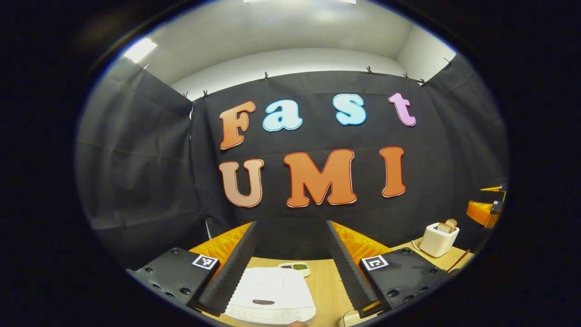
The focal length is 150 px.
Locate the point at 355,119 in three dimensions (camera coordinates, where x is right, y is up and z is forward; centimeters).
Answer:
(34.7, 28.4, 69.9)

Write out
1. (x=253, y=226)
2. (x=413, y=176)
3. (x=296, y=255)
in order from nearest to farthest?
(x=253, y=226)
(x=413, y=176)
(x=296, y=255)

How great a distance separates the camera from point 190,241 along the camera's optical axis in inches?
26.85

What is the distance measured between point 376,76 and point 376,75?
0.040 ft

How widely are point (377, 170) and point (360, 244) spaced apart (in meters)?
0.68

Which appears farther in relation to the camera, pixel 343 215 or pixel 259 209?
pixel 259 209

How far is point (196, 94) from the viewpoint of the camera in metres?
1.07

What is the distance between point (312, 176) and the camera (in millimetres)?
718

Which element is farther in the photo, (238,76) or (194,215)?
(238,76)

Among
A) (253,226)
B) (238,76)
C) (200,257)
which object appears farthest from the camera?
(238,76)

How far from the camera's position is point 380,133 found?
2.182 feet

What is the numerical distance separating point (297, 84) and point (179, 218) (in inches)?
49.65

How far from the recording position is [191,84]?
42.86 inches

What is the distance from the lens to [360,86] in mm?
723

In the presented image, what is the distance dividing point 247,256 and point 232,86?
1.31 meters

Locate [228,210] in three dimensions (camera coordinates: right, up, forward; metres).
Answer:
(-0.434, -0.354, 0.904)

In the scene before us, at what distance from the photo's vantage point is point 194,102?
1037 millimetres

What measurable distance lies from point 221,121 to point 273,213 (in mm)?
822

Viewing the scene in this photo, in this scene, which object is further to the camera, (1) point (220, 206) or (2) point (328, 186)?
(1) point (220, 206)

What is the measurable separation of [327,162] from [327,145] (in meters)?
0.10

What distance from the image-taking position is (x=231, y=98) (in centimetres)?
96.5

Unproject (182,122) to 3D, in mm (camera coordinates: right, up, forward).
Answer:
(-896, 401, 898)

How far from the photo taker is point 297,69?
3.205ft
